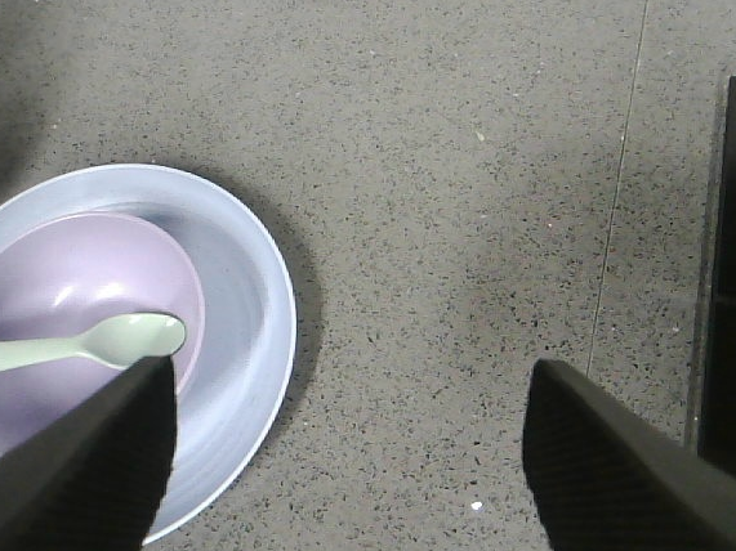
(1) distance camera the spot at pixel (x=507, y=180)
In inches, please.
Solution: Depth: 17 inches.
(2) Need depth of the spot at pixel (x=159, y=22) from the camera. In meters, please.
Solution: It's about 0.49 meters away.
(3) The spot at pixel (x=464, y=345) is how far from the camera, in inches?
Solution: Around 15 inches.
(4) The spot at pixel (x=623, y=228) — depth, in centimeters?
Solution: 40 centimeters or so.
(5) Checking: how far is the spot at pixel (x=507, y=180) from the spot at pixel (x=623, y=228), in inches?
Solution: I'd say 3 inches.
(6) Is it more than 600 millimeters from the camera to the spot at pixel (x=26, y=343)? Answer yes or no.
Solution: no
